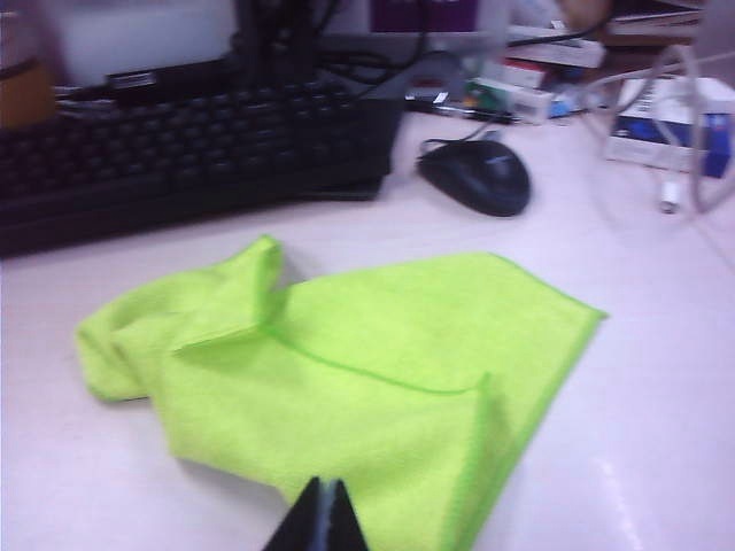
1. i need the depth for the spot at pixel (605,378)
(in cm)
26.7 centimetres
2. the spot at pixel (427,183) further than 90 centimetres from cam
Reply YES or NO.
NO
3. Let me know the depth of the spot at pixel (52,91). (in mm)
466 millimetres
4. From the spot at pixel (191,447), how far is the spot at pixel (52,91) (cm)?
40.4 centimetres
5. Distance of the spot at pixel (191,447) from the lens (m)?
0.217 metres
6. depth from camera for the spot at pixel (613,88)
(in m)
0.578 metres
